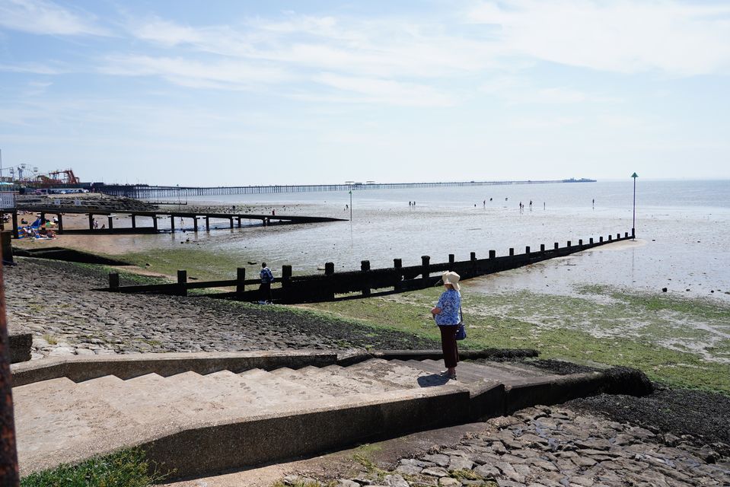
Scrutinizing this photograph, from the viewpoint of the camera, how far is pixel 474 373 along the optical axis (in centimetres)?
912

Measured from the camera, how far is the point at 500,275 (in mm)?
30156

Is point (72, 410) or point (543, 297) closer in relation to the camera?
point (72, 410)

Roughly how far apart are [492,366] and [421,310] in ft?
33.3

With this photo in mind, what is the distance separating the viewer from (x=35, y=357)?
27.5ft

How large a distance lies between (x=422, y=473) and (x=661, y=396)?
22.0ft

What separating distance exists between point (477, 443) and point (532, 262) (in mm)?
29437

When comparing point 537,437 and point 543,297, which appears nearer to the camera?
point 537,437

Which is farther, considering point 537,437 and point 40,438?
point 537,437

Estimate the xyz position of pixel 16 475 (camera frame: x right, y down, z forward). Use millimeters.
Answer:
(-1224, 814, 1970)

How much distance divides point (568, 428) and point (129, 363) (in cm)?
601

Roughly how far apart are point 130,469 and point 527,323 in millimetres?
16320

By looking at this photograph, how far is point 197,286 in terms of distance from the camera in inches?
709

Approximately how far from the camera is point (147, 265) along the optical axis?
33375 millimetres

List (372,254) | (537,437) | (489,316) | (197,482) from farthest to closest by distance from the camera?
(372,254) > (489,316) > (537,437) > (197,482)

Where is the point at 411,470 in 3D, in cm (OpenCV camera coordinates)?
(46, 228, 562)

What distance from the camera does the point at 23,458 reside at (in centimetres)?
443

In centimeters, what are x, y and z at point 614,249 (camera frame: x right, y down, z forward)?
(1907, 44, 4284)

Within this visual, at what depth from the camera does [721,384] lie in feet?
40.1

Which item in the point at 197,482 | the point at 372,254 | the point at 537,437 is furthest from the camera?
the point at 372,254

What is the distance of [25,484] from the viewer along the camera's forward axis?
12.5 feet

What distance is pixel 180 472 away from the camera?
483 centimetres

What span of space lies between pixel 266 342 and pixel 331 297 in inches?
386
